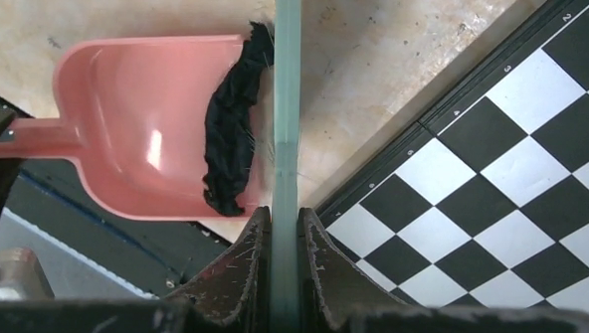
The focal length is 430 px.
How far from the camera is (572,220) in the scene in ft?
0.860

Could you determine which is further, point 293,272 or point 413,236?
point 413,236

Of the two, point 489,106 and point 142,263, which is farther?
point 142,263

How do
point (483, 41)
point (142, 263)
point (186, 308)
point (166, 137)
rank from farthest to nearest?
point (142, 263) > point (166, 137) > point (483, 41) > point (186, 308)

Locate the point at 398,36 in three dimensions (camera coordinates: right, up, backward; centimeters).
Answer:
(6.2, 7.8, -25.3)

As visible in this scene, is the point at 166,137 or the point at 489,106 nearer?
the point at 489,106

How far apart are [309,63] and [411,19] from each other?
68 mm

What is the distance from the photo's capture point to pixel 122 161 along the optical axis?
33.2 centimetres

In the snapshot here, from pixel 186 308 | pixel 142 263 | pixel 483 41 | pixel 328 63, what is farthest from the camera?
pixel 142 263

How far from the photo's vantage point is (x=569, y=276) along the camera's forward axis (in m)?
0.284

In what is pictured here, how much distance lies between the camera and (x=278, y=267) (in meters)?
0.097

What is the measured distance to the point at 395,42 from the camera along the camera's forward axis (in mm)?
255

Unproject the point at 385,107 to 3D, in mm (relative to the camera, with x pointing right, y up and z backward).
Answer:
(59, 38, -278)

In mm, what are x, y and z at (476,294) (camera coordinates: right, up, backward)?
(132, -93, -311)

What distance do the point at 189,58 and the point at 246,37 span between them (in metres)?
0.043

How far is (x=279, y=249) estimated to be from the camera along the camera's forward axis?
0.106 metres

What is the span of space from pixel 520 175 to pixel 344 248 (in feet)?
0.428

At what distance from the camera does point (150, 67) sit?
0.294 meters

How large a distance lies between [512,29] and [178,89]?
0.214 meters

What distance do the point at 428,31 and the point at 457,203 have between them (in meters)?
0.110

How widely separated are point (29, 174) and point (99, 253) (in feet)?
0.324

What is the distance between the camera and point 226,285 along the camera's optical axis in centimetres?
8.2

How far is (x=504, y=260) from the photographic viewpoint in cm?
29.0
